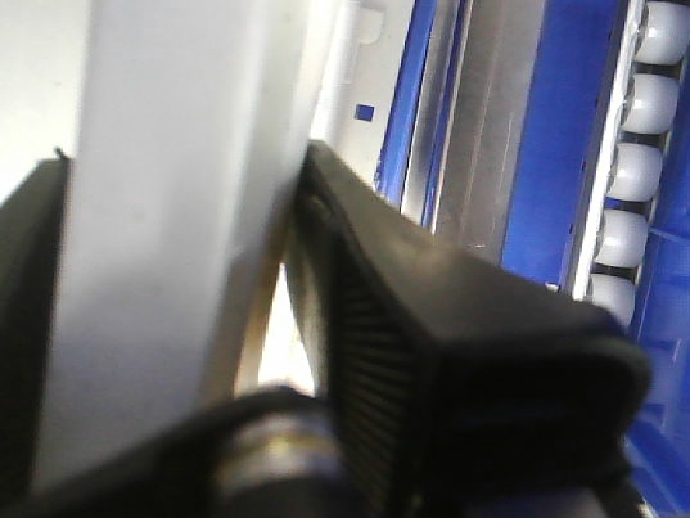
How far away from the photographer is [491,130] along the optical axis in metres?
0.257

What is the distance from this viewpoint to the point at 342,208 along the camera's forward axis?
0.093 metres

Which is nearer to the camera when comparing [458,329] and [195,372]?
[458,329]

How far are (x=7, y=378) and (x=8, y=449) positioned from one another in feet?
0.035

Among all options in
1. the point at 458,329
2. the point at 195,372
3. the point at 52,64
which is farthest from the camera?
the point at 52,64

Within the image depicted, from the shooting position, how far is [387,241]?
8.4 cm

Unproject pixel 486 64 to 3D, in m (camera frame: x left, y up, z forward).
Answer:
(-0.058, 0.080, 0.257)

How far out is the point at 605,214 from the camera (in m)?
0.299

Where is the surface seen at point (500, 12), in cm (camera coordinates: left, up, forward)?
(-6.3, 10.1, 25.5)

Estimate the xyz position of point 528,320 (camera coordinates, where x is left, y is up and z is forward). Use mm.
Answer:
(-18, -6, 61)

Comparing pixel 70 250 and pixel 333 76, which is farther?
pixel 333 76

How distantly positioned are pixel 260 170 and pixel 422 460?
45mm

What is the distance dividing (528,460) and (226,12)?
6.0 centimetres

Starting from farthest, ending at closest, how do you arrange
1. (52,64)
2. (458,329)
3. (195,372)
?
1. (52,64)
2. (195,372)
3. (458,329)

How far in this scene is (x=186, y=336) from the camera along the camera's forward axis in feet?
0.261

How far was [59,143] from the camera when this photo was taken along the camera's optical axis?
267 millimetres

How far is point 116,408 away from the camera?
0.080 meters

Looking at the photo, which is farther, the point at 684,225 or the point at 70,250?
the point at 684,225

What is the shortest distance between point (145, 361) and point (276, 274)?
1.35 inches

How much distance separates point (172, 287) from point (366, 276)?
0.079 ft

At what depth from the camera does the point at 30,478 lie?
0.283ft

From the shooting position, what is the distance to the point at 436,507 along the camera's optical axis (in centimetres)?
6.3
